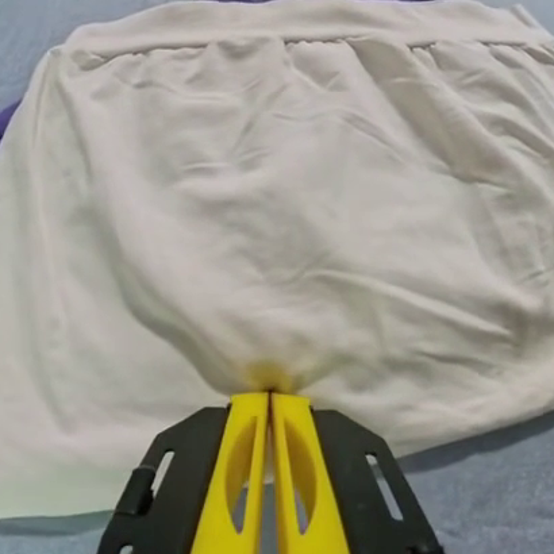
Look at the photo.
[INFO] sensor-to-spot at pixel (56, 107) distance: 7.8 inches
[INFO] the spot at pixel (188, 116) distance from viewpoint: 8.1 inches
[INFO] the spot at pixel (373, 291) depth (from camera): 6.4 inches
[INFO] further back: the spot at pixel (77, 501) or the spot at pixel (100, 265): The spot at pixel (100, 265)
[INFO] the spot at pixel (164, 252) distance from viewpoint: 6.7 inches
